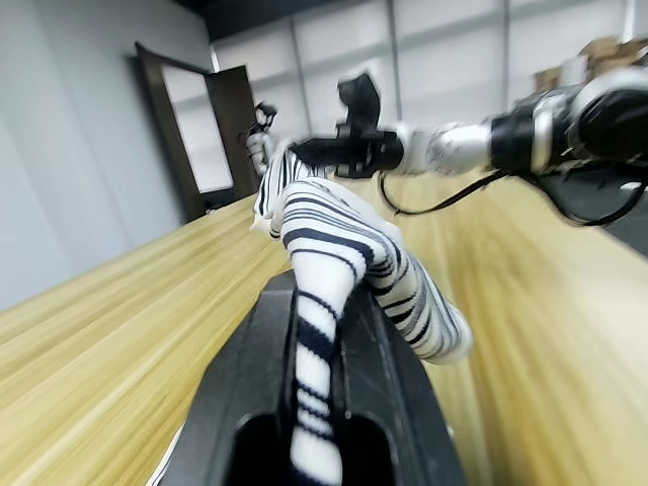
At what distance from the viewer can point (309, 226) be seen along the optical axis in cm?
8.2

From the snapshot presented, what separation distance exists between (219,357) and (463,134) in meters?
0.380

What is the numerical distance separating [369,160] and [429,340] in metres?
0.307

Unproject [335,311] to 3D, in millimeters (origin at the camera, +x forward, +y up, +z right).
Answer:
(63, -11, 2)

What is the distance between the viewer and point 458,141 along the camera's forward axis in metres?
0.352

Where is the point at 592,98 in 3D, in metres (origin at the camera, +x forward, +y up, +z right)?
(0.279, 0.148, 0.244)

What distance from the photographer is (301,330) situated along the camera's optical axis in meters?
0.061

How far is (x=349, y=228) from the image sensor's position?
83mm

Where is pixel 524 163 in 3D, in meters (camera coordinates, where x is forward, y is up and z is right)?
(0.335, 0.105, 0.215)

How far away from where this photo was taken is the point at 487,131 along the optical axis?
1.145 ft

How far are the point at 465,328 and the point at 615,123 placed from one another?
300 mm

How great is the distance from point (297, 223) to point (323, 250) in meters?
0.016

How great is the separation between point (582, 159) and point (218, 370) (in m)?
0.390

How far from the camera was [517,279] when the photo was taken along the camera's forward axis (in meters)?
0.416

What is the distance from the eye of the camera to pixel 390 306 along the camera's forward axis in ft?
0.293

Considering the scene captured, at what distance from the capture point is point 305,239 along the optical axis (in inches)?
3.03

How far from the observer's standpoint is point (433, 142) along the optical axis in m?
0.364
